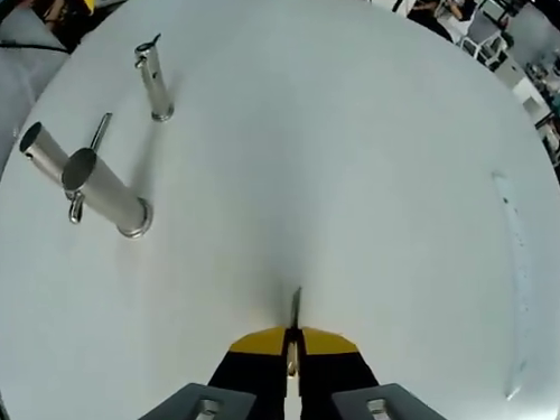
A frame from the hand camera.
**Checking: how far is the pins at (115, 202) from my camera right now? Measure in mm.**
93

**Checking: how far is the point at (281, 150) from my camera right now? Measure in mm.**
157

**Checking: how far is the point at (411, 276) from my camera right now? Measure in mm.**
141

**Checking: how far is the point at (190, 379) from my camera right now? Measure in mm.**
99

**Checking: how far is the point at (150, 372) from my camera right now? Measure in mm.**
95

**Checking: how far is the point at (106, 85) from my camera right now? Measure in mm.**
159

